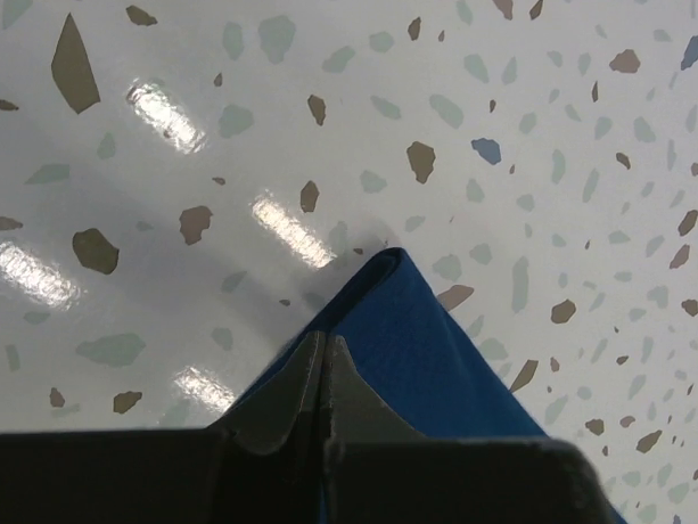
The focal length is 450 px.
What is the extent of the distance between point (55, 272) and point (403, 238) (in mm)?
149

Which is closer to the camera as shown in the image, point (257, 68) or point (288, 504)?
point (288, 504)

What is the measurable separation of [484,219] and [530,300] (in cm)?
5.8

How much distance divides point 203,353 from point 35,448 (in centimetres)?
16.9

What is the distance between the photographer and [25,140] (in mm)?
160

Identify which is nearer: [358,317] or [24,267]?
[24,267]

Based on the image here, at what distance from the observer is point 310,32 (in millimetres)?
188

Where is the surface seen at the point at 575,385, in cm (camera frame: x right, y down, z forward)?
(14.3, 7.8, 27.6)

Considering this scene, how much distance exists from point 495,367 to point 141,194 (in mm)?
202

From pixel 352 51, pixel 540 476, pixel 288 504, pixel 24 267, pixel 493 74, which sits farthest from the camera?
pixel 493 74

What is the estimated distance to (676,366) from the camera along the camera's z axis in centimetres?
30.8

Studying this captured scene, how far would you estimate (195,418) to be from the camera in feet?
0.648

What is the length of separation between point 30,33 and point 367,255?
0.506 feet

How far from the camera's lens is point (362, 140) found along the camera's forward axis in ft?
0.668

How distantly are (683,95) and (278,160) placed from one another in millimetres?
252

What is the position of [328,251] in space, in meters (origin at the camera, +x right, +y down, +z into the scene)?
(-0.009, -0.005, 0.206)

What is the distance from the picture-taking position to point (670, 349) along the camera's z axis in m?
0.302

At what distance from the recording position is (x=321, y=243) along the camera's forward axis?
20.5 centimetres

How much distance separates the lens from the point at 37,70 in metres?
0.158

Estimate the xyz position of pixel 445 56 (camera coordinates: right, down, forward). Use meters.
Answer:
(0.046, -0.097, 0.211)

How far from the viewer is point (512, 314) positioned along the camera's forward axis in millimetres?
250

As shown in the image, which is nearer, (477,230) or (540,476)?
(540,476)

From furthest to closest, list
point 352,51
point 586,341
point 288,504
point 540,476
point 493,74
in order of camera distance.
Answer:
1. point 586,341
2. point 493,74
3. point 352,51
4. point 288,504
5. point 540,476
